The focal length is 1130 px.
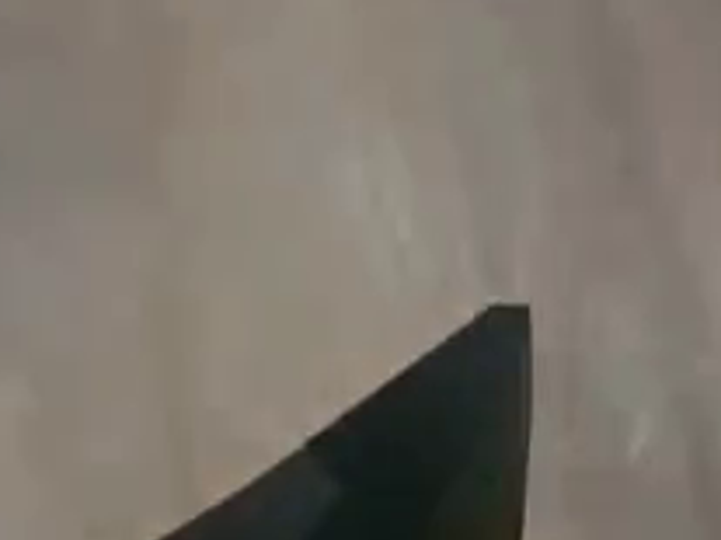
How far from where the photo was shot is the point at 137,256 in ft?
0.612

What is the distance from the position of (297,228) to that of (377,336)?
0.021m

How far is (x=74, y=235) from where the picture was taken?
18.8 cm

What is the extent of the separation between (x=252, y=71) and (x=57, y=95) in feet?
0.101

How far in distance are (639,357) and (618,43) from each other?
50 mm

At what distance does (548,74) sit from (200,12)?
5.8 centimetres

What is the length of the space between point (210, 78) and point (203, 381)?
4.8cm

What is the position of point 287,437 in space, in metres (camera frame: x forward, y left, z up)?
(0.180, 0.010, -0.025)

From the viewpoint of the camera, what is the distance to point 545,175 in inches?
6.96

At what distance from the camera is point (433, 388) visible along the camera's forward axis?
85mm

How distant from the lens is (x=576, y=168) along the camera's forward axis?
6.91 inches

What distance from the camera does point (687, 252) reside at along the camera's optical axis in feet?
0.561

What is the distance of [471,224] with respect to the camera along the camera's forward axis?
0.178m

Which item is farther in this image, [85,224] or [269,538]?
[85,224]

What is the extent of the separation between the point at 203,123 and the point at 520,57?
0.170ft

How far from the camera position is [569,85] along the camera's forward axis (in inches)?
7.00

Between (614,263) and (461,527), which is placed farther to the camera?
(614,263)

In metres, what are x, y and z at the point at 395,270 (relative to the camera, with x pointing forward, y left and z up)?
(0.180, -0.006, 0.000)

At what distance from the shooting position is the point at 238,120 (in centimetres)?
18.7

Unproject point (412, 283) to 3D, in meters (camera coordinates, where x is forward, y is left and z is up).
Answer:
(0.179, -0.009, -0.002)
